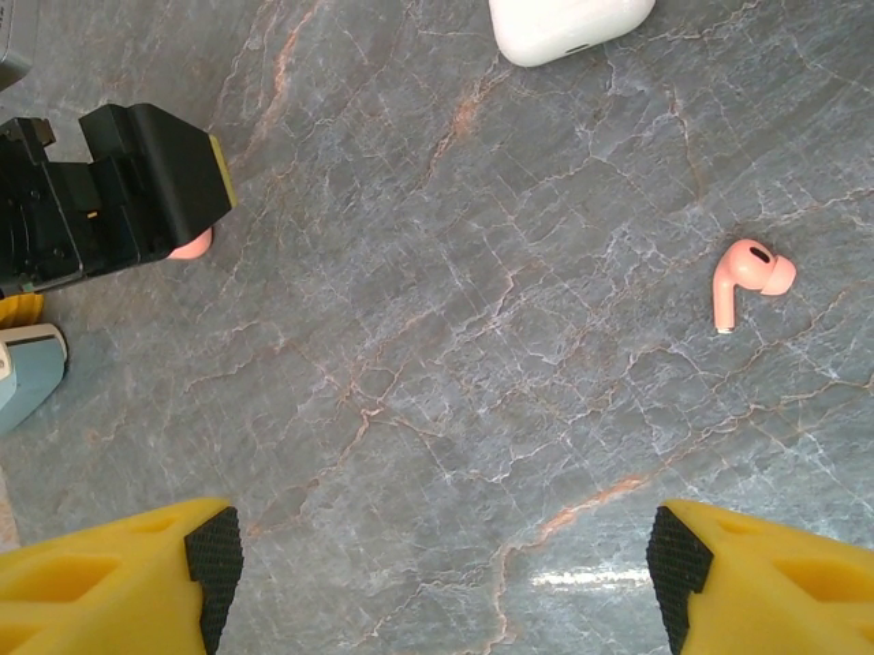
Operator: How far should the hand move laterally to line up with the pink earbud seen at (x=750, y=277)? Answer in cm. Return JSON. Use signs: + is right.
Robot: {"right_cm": 10.0}
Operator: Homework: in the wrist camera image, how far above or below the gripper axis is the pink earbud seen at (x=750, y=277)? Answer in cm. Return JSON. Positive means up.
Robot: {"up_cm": 1.0}
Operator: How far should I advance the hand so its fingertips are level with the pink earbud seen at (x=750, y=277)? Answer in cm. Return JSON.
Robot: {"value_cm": 9.4}
